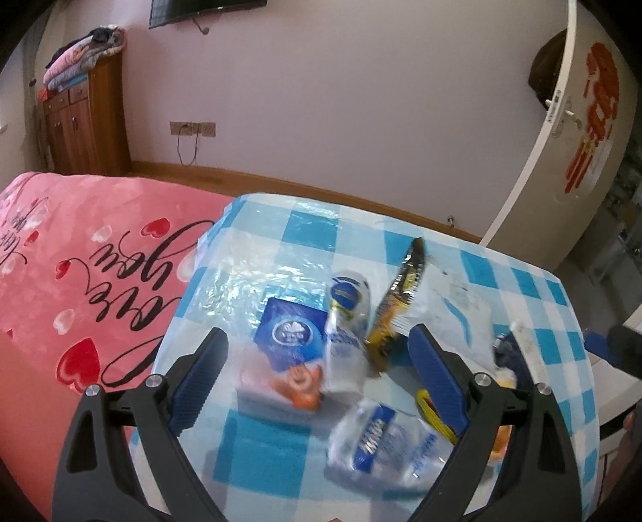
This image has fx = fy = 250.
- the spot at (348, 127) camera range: 43.1 inches
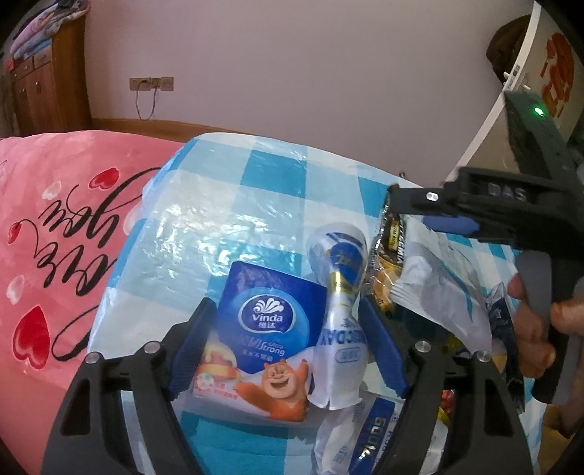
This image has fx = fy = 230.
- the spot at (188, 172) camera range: 7.1 inches
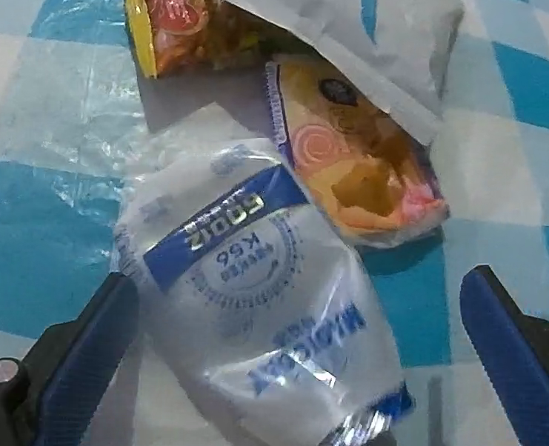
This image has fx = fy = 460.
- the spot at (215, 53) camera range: 6.1 inches
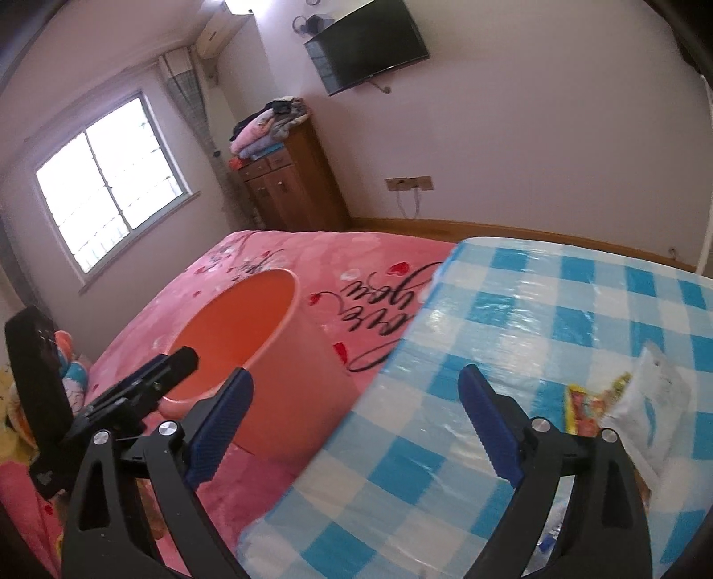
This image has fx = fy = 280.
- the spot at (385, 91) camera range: 49.0 inches
